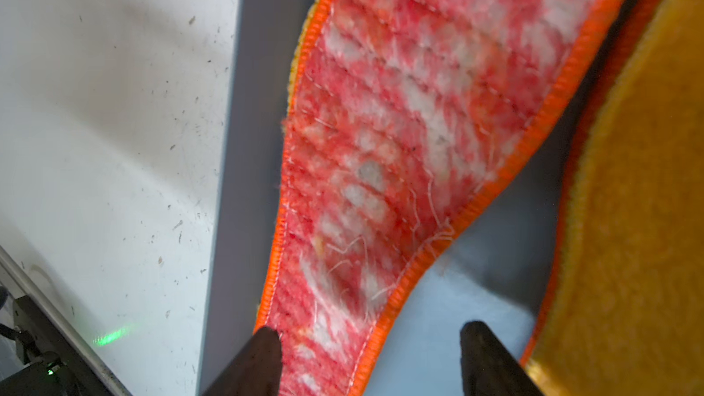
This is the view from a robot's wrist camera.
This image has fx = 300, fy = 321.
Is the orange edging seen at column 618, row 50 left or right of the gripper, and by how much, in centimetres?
right: 6.6 centimetres
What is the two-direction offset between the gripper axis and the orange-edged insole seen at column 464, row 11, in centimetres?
right: 2.6 centimetres, then up: 8.8 centimetres
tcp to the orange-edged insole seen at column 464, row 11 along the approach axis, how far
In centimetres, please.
3.0 centimetres
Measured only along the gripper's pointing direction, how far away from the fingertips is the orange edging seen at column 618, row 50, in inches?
0.9 inches
